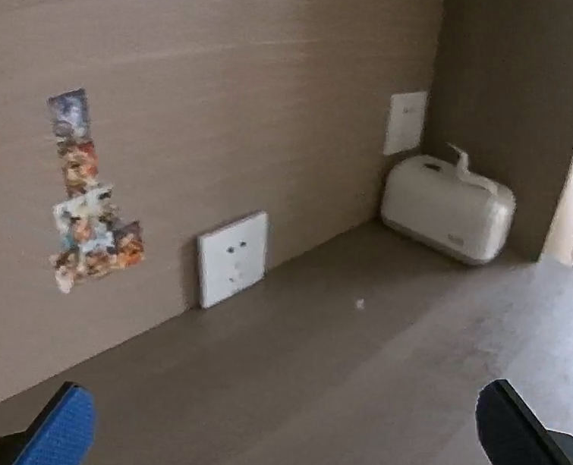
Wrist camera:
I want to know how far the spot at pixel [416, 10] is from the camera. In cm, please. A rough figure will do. about 54 centimetres
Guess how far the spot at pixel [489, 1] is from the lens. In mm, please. about 534 millimetres
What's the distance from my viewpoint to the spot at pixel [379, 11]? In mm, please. about 493 millimetres
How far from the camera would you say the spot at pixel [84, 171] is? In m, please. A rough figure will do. about 0.33 metres
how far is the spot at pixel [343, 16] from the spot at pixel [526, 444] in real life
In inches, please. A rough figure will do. about 18 inches
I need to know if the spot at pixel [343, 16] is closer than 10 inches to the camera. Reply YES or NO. NO
